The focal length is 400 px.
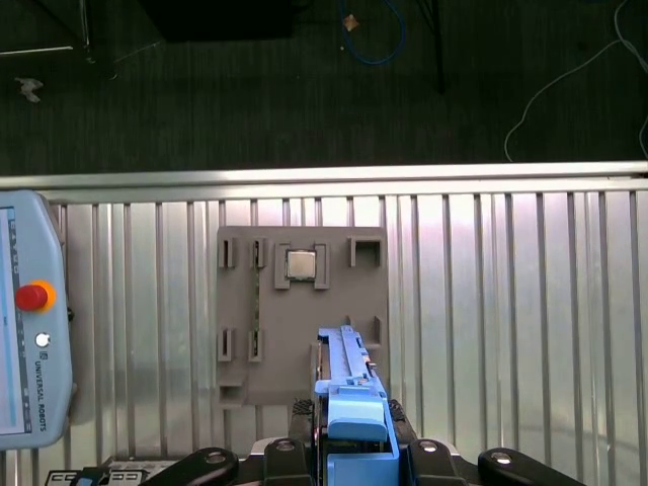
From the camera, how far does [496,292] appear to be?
49.9 centimetres

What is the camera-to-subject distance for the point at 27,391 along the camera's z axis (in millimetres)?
453

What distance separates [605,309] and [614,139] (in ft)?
3.802

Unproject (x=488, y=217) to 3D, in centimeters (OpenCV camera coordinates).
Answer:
(20.6, -3.8, 50.1)

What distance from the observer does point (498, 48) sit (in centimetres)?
135.5

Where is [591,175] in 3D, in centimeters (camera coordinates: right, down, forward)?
(34.0, -9.1, 50.3)

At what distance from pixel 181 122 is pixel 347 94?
1.847 feet

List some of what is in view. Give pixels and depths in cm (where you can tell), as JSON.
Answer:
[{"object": "disk", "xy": [349, 389]}, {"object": "grey fixture", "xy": [295, 335], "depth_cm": 48.5}, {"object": "teach pendant", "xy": [25, 324], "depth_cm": 45.1}]

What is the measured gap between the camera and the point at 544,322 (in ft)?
1.636

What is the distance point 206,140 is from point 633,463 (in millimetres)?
1304

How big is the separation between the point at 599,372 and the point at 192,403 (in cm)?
51.1

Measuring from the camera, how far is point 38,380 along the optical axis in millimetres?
451

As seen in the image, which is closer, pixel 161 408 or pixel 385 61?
pixel 161 408

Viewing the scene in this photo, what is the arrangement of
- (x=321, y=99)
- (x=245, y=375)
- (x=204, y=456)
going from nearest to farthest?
(x=204, y=456) → (x=245, y=375) → (x=321, y=99)

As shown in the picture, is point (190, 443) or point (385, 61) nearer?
point (190, 443)

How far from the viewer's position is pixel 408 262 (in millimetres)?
499

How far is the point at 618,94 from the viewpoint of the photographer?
136.1 cm

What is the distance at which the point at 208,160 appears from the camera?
52.40 inches
